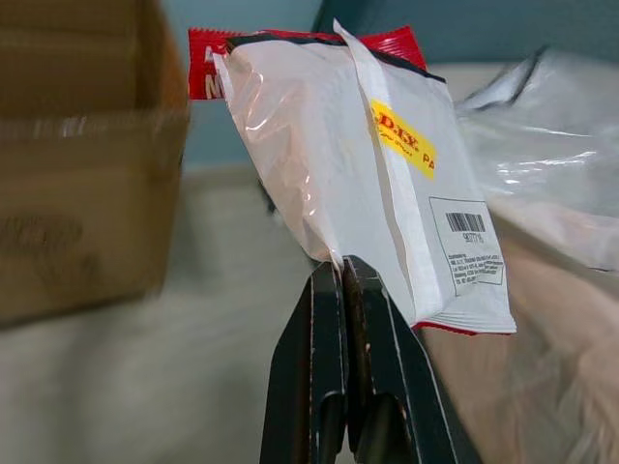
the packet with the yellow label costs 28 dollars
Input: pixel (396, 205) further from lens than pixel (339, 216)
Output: Yes
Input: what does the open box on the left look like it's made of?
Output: it looks like it's made of brown cardboard.
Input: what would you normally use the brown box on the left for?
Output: storing or shipping things
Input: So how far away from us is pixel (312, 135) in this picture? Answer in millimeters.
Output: 121 millimetres
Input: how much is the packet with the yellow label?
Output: 28 dollars
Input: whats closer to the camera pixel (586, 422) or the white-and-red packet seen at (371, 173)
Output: The white-and-red packet seen at (371, 173)
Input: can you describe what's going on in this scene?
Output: a dark gripper is holding up a white and red packet with a yellow label and a barcode on it. there's an open brown box on the left and some clear, crinkly plastic on the right. the background is blurry, with a pale surface below and a blue-green area behind.
